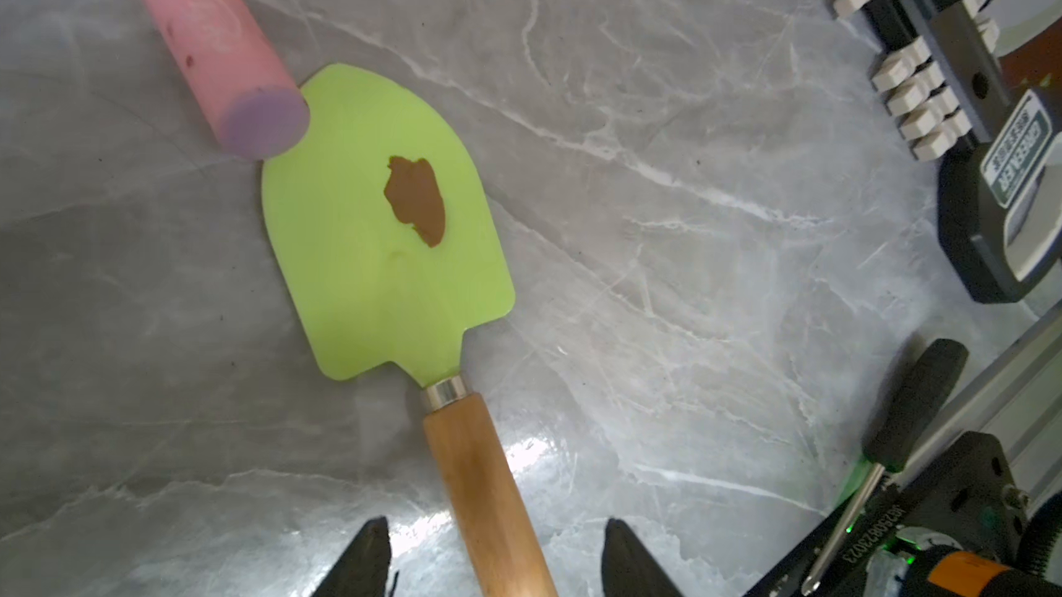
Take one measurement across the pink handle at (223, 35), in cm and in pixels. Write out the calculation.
Real size ≈ 2.3 cm
Edges: (176, 62), (253, 19)
Size in the image = sqrt((253 - 176)^2 + (62 - 19)^2) = 88 px
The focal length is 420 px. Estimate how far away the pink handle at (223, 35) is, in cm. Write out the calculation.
Distance from the camera = focal length * real size / size in the image = 420 * 2.3 / 88 = 11.0 cm
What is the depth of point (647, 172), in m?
0.183
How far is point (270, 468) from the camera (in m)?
0.136
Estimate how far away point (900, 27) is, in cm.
21.8
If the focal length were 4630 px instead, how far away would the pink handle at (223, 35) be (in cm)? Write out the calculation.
Distance from the camera = focal length * real size / size in the image = 4630 * 2.3 / 88 = 121.0 cm
